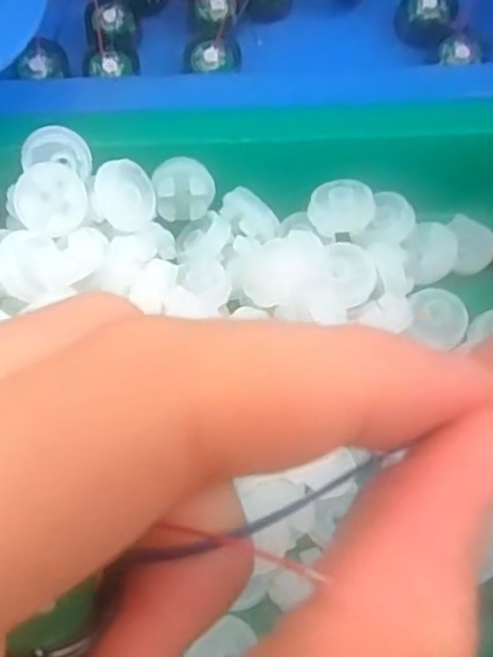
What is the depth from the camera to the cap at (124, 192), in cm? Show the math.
Opposite edges: (124, 159), (124, 233)
True span across the line of sight ≈ 2.3 cm
Apparent span = 233 − 159 = 74 px
Focal length ≈ 710 px
Distance from the camera = focal length × true span / apparent span = 710 × 2.3 / 74 = 22.1 cm
